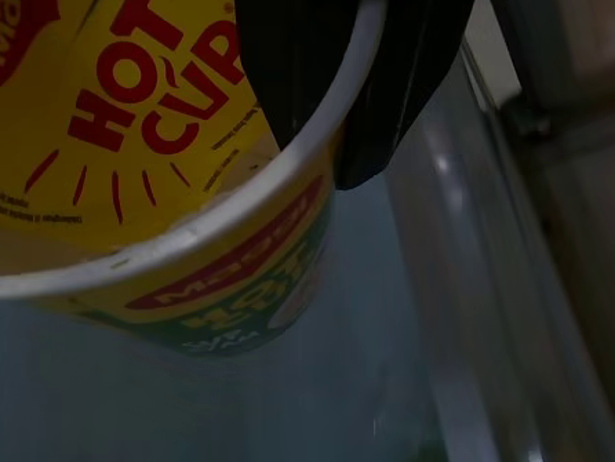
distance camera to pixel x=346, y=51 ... 6.5 centimetres
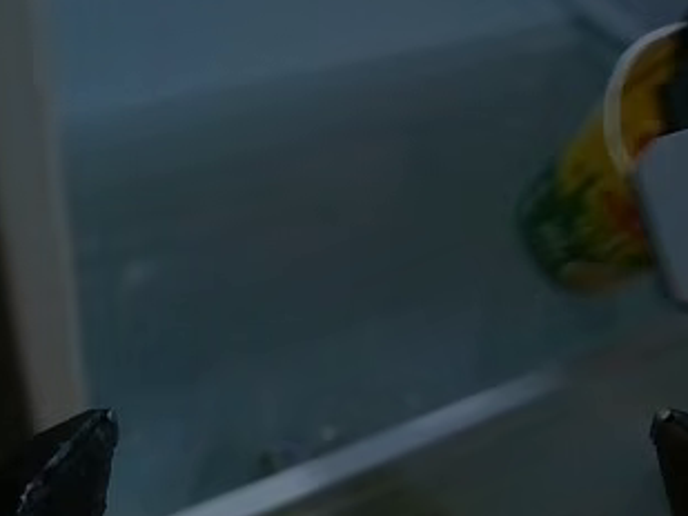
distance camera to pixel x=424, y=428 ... 34.6 centimetres
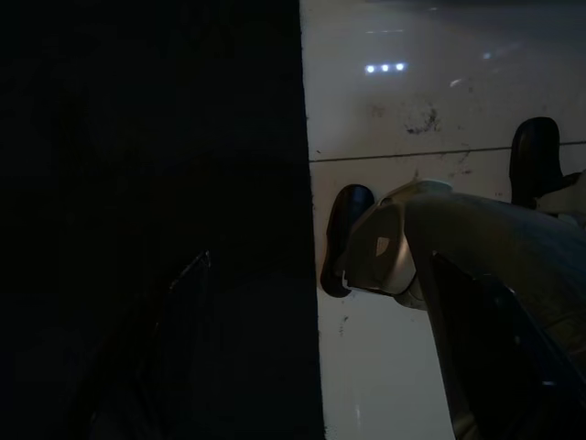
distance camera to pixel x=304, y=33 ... 57.9 centimetres
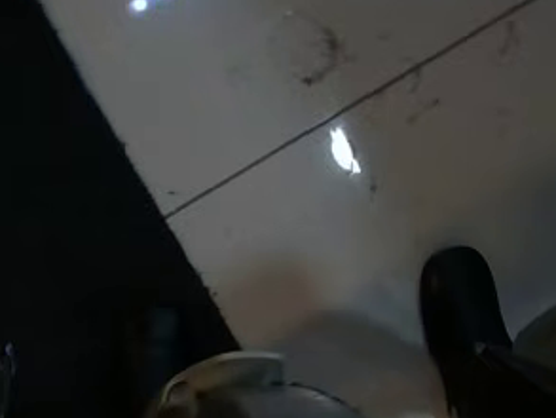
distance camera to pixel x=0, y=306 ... 60.0 centimetres
